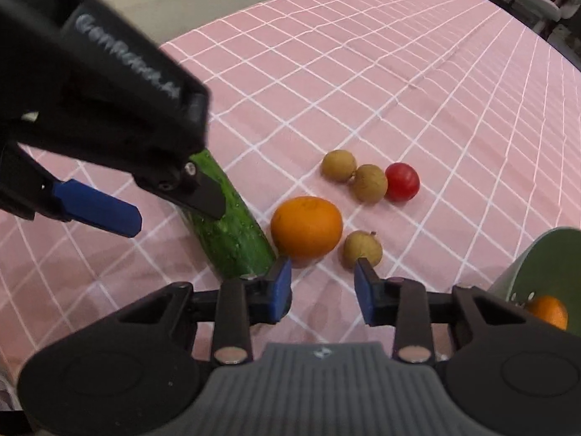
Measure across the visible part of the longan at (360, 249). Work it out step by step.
Actual size ~ 2.6 cm
Edges: (340, 252), (381, 246)
Size in pixels = sqrt((381 - 340)**2 + (252 - 246)**2) = 41 px
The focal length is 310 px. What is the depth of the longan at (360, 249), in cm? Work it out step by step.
Distance = focal length * actual size / size in pixels = 310 * 2.6 / 41 = 19.7 cm
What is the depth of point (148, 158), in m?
0.077
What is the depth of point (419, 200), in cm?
24.5
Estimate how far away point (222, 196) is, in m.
0.134
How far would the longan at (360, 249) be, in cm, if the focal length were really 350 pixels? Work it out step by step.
Distance = focal length * actual size / size in pixels = 350 * 2.6 / 41 = 22.2 cm
